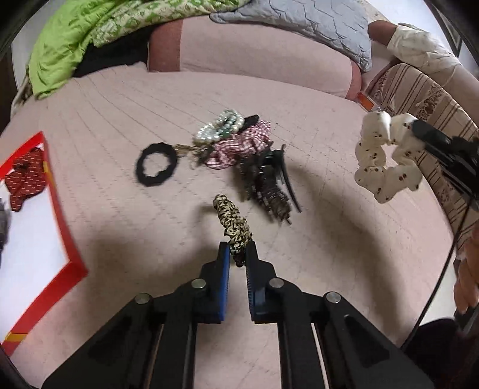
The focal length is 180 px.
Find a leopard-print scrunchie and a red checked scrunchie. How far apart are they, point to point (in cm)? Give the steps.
Leopard-print scrunchie: at (232, 220), depth ≈ 13.4 cm
Red checked scrunchie: at (242, 145), depth ≈ 19.4 cm
Difference in the image plane ≈ 7.4 cm
Depth difference = 19.4 - 13.4 = 6.0 cm
Distance = sqrt(difference in the image plane^2 + depth difference^2) = sqrt(7.4^2 + 6.0^2) = 9.5 cm
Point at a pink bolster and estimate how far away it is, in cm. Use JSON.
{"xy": [248, 57], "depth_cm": 42.0}
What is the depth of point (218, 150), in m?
0.199
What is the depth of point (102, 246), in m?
0.129
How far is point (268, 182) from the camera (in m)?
0.180
